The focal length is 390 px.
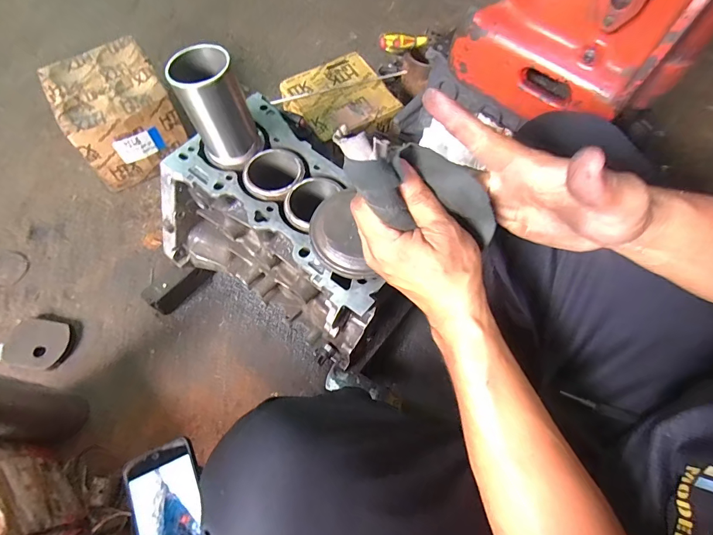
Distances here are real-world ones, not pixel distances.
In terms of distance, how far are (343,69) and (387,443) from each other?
2.442ft

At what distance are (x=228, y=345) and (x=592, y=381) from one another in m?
0.589

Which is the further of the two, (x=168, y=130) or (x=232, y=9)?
(x=232, y=9)

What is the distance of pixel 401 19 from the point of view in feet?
3.688

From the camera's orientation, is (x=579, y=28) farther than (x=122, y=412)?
No

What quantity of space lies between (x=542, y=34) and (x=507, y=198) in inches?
15.48

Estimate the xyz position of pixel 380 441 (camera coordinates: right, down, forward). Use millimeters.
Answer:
(18, 129, 286)

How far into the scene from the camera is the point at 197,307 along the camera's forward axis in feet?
2.468

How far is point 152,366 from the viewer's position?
2.288 ft

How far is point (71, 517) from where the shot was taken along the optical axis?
0.563 metres

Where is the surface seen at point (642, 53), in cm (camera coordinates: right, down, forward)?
(34.7, -25.9, 46.7)

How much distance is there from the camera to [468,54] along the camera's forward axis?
592mm

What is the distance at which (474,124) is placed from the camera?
24.5 cm

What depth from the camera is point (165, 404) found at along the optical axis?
66.8 cm

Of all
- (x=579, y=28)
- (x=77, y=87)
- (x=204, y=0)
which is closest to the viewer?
(x=579, y=28)

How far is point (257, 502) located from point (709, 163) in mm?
1237

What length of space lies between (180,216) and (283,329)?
0.273 m

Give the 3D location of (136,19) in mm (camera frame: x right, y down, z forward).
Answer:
(-645, -727, 1127)

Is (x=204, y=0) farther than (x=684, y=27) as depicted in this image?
Yes

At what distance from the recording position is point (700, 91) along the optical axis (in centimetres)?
102.2

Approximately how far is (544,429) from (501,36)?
1.764 ft

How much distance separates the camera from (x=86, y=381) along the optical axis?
680 millimetres

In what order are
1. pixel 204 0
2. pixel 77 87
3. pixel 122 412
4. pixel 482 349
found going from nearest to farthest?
pixel 482 349
pixel 122 412
pixel 77 87
pixel 204 0
